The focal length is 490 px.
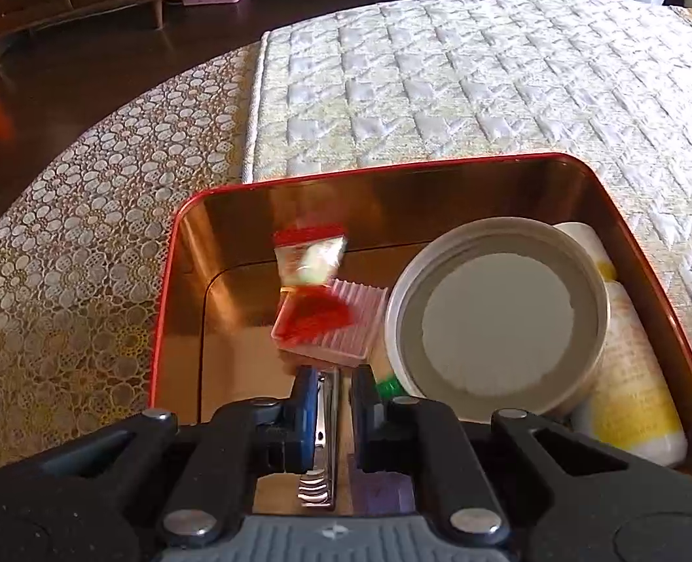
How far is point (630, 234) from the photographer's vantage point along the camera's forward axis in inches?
6.81

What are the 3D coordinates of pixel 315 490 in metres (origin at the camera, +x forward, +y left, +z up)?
(0.172, 0.011, -0.079)

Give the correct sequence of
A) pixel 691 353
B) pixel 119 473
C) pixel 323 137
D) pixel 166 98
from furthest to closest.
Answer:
pixel 166 98 > pixel 323 137 > pixel 691 353 > pixel 119 473

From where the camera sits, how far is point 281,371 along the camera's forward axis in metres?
0.21

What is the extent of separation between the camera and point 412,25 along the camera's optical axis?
402mm

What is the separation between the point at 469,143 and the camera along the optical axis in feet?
0.99

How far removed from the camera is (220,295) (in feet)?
0.76

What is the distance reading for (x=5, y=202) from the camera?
1.07 meters

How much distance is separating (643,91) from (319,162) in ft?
0.94

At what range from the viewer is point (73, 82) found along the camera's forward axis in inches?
54.57

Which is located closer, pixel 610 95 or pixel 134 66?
pixel 610 95

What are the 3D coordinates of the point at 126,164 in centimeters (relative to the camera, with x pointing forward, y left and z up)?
(32.1, 15.7, 8.2)

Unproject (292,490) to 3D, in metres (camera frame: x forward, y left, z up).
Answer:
(0.178, 0.020, -0.082)

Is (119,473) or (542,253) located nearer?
(119,473)

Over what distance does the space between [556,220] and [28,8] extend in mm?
1994

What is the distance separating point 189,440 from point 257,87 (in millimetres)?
324

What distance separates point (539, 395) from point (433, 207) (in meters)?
0.11

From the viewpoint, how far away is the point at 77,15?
1424 millimetres

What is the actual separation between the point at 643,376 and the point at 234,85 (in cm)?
35.2

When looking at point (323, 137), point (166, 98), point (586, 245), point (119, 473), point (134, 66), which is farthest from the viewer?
point (134, 66)

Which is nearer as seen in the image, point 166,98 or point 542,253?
point 542,253

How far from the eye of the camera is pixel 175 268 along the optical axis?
0.18m
